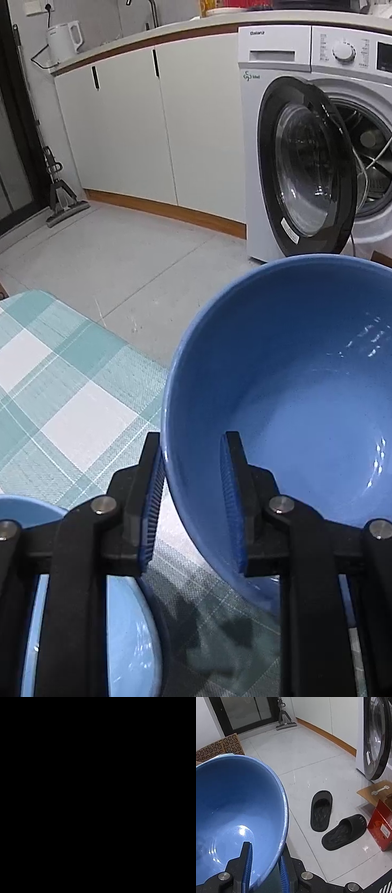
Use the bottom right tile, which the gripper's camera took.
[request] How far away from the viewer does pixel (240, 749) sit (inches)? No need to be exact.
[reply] It's 46 inches away.
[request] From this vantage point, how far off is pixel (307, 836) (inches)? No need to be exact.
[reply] Depth: 31 inches.
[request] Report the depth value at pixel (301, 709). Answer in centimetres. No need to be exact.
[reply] About 164 centimetres.
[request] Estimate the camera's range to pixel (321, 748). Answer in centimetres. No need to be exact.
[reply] Approximately 138 centimetres.
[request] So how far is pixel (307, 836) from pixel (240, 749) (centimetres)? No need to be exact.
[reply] roughly 86 centimetres
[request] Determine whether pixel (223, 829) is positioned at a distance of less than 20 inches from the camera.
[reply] yes
